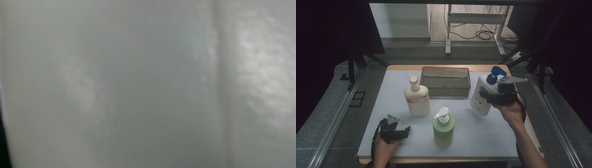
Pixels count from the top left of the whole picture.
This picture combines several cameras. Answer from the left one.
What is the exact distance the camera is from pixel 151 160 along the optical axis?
0.196 feet

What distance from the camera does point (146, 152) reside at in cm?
6.0

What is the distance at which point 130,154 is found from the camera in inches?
2.36

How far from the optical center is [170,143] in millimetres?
60

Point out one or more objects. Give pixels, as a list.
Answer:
- white bottle [196, 84]
